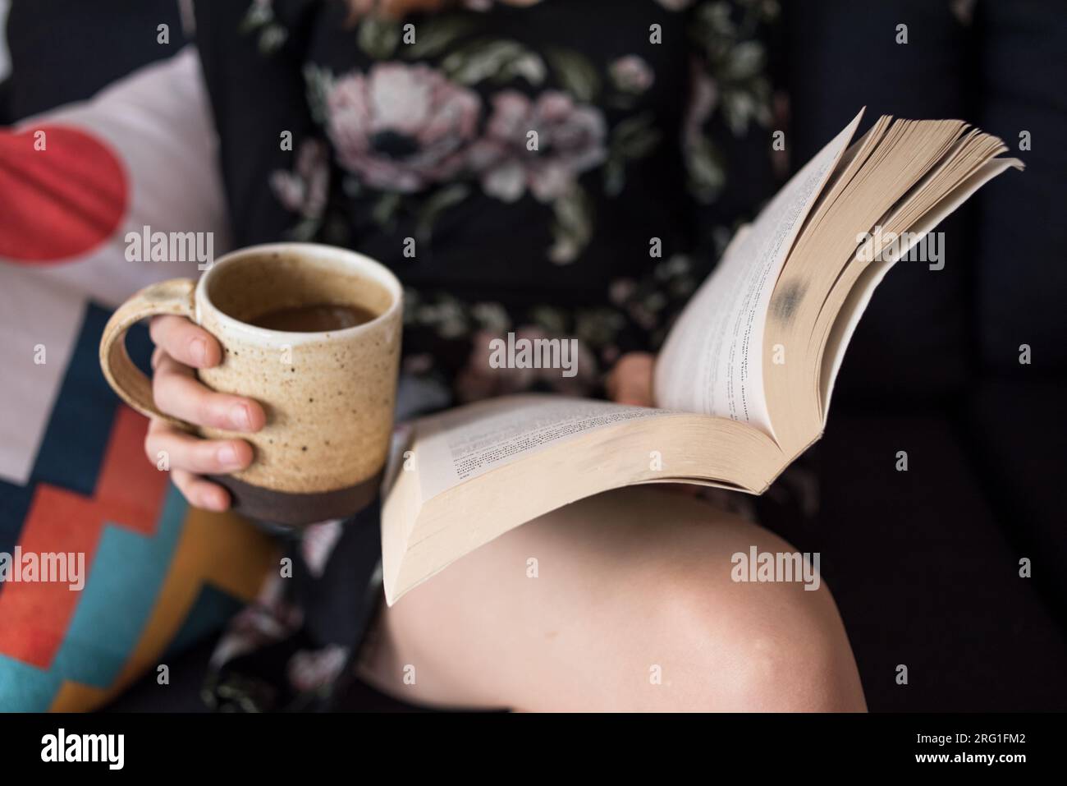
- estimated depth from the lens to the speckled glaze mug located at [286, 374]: 34.8 centimeters.
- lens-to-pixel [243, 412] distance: 35.5 centimeters.
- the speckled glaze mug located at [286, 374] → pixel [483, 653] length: 14.7 centimeters.
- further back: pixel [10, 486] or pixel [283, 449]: Pixel [10, 486].
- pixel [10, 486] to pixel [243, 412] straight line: 16.4 centimeters.
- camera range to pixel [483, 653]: 42.8 centimeters.
